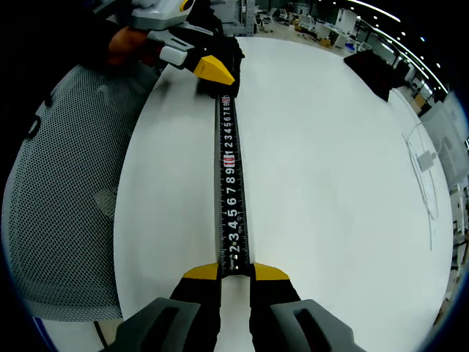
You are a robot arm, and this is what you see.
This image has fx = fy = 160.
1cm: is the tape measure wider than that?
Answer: Yes.
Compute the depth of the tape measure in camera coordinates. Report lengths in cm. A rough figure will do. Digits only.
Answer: 11
